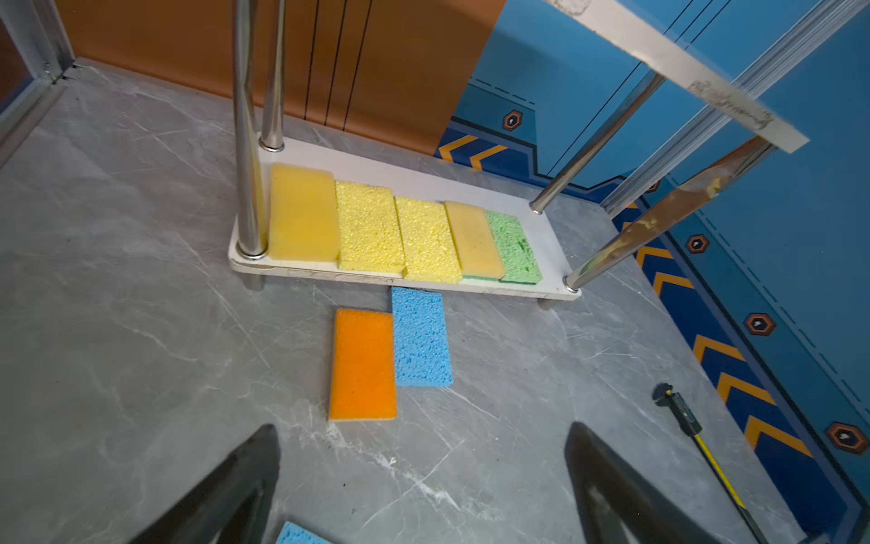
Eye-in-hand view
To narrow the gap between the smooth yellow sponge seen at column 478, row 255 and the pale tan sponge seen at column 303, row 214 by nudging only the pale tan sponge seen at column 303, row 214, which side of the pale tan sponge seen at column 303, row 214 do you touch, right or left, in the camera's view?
left
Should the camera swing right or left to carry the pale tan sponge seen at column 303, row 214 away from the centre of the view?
right
